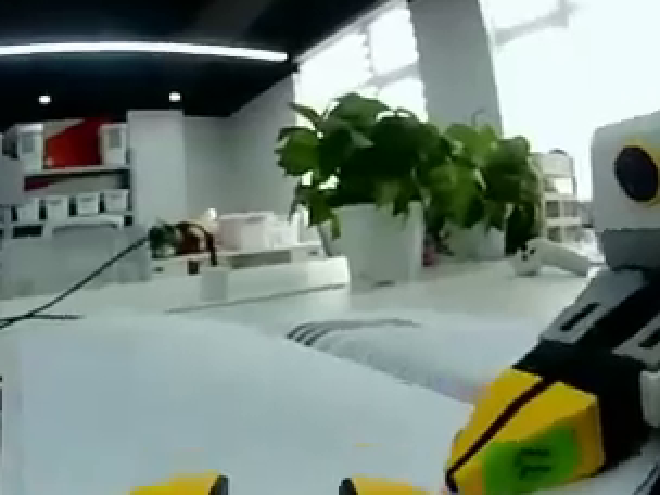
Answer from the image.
From the viewpoint of this photo, point [352, 237] is seventy-seven centimetres away.
The camera sees point [179, 96] at a depth of five hundred two centimetres.
Between point [437, 37] and point [281, 68], the one lying at greater depth is point [281, 68].
From the look of it, point [509, 385] is fifteen centimetres from the camera.
